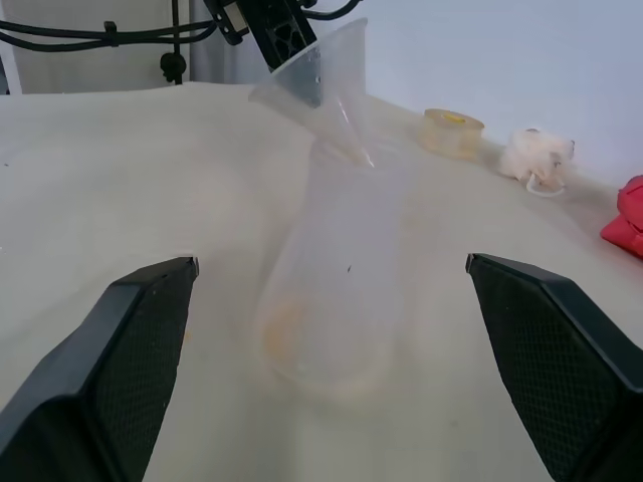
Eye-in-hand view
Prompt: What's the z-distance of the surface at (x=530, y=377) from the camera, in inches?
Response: ~2.9 in.

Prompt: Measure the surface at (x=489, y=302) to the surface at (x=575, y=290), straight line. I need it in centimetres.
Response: ~2.2 cm.

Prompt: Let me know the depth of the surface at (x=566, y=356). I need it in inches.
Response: ~2.6 in.

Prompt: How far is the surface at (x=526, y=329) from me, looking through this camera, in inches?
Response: ~3.0 in.

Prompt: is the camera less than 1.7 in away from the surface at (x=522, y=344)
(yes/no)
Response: No.

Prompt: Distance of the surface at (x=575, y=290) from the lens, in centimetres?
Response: ~7.2 cm.

